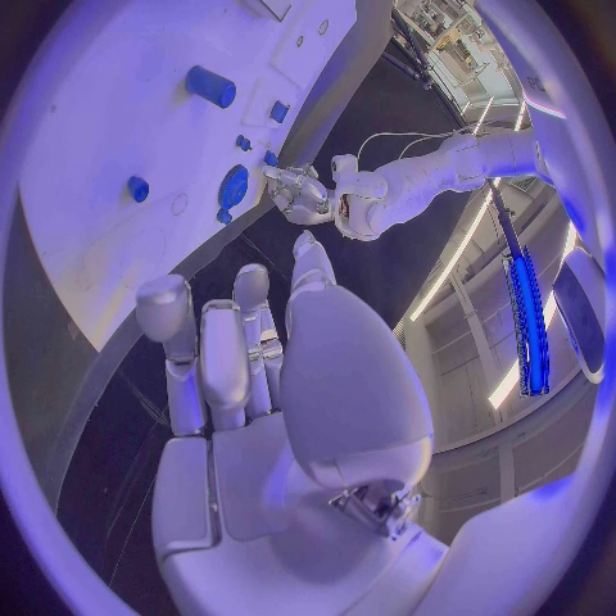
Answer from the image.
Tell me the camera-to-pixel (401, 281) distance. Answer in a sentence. Pixel (401, 281) sits 114.0cm from the camera.
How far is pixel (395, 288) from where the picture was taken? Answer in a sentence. Seen from the camera, pixel (395, 288) lies at a depth of 116.0cm.
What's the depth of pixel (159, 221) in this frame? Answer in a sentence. Pixel (159, 221) is at a depth of 13.5cm.
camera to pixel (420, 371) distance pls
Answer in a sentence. Relative to the camera, pixel (420, 371) sits at a depth of 180.7cm.
